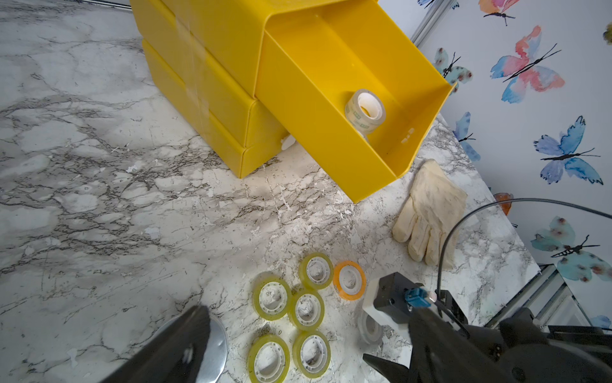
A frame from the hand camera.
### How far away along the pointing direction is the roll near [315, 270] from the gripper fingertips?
17.4 centimetres.

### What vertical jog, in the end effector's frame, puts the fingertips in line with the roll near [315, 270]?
Down 14.7 centimetres.

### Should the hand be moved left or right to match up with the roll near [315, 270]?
Right.

